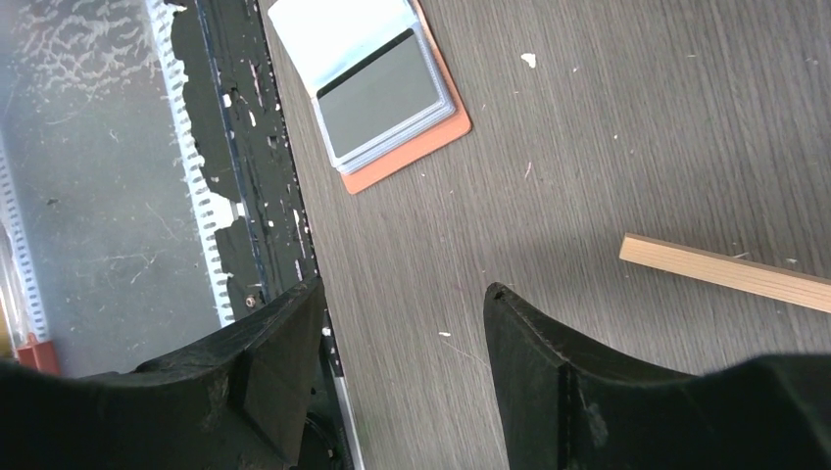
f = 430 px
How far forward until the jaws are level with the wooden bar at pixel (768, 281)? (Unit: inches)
1.0 in

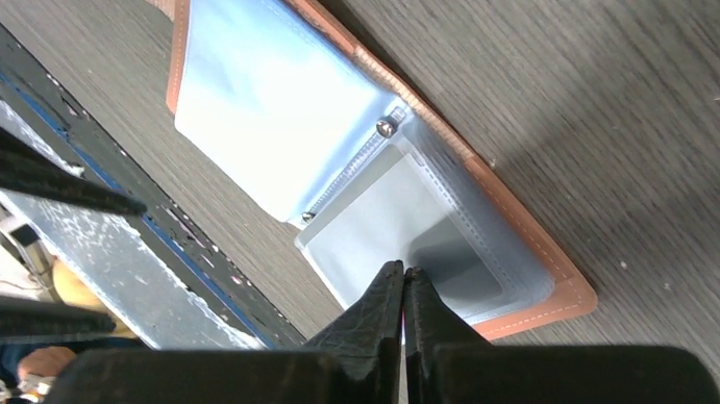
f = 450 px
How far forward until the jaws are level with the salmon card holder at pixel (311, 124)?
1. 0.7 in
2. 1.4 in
2

